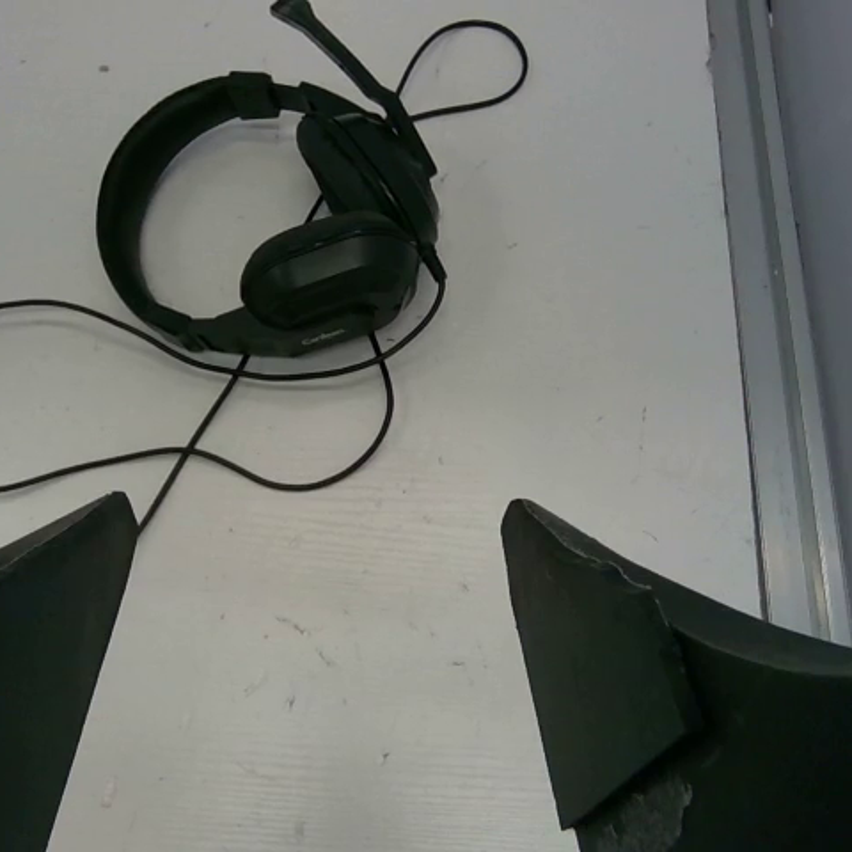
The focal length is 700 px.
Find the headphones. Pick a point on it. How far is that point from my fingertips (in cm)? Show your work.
Where the fingertips would meet: at (317, 514), depth ≈ 14.9 cm
Headphones: at (332, 279), depth ≈ 33.2 cm
Forward = object depth − fingertip depth = 33.2 − 14.9 = 18.3 cm
Right of the fingertips ≈ 0.0 cm
Down from the fingertips ≈ -9.1 cm
Distance = √(forward² + right² + down²) = √(18.3² + 0.0² + (-9.1)²) = 20.4 cm
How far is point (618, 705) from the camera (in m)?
0.09
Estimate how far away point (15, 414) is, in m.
0.39
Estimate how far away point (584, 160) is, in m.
0.41
